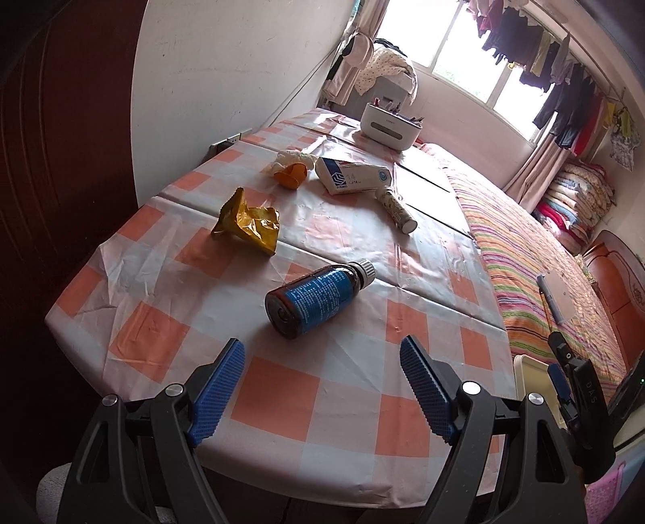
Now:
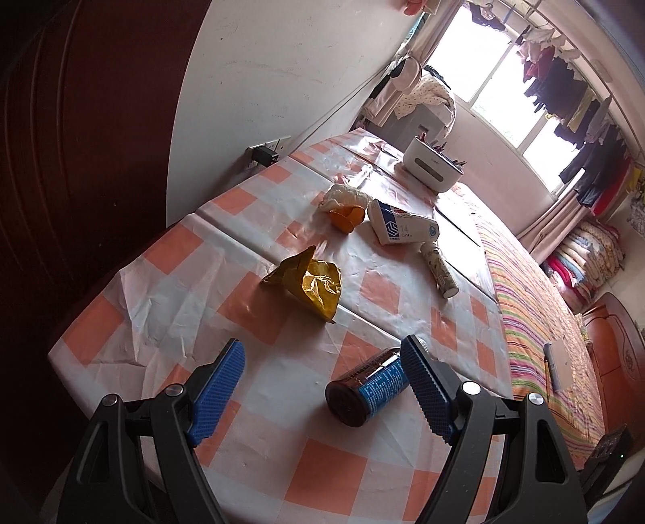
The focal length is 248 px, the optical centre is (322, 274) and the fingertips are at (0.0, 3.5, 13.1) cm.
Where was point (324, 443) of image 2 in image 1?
[269, 361]
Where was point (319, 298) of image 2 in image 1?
[256, 233]
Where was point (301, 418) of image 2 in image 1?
[245, 336]
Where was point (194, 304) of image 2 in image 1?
[156, 257]
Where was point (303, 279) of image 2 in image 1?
[237, 218]
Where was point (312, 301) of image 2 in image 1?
[249, 236]
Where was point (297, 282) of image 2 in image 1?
[232, 221]
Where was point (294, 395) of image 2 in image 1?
[239, 316]
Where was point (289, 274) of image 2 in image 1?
[227, 219]
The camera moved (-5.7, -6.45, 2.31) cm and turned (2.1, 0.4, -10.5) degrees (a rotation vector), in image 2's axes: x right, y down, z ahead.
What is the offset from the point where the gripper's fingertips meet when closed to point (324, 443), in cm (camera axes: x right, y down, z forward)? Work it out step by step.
In image 1: (269, 361)
Lens distortion: too large to triangulate
Depth by eye ≈ 15.9 cm
Right of the camera ≈ 0.1 cm
Down from the camera ≈ 13.1 cm
From the fingertips = (right, down, depth) − fingertips = (0.1, 13.1, 15.9) − (0.0, 3.5, 13.1) = (0.1, 9.6, 2.8) cm
Between the fingers? no
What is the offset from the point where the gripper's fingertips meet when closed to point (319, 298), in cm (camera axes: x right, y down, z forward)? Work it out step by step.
In image 1: (256, 233)
Lens distortion: small
Corrected for the turn = (256, 233) rotated by (-2.1, -0.4, 10.5) degrees = (262, 231)
Shift in y = 231 − 298 = -67 px
Pixels from centre = 231 − 274 = -43 px
Depth = (focal length × move down − pixels from centre × move ahead) ÷ shift = (248 × (-6.45) − (-43) × 2.31) ÷ (-67) = (-1599.6 − (-99.33)) ÷ (-67) = -1500.27 ÷ (-67) = 22.4 cm
Right of the camera = (x − centre x) × depth ÷ focal length = (319 − 322) × 22.4 ÷ 248 = -0.3 cm
Down from the camera = (y − centre y) × depth ÷ focal length = (298 − 274) × 22.4 ÷ 248 = 2.2 cm
From the fingertips = (right, down, depth) − fingertips = (-0.3, 2.2, 22.4) − (0.0, 3.5, 13.1) = (-0.3, -1.3, 9.3) cm
Between the fingers? no
